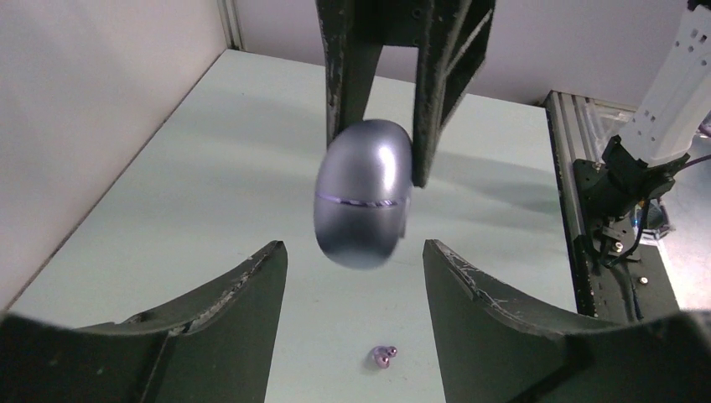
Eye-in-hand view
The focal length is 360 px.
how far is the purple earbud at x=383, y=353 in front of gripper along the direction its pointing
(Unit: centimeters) Approximately 5.9 centimeters.
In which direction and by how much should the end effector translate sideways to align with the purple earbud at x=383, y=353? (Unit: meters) 0.032 meters right.
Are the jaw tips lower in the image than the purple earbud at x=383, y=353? No.
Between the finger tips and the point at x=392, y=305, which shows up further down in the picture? The point at x=392, y=305.
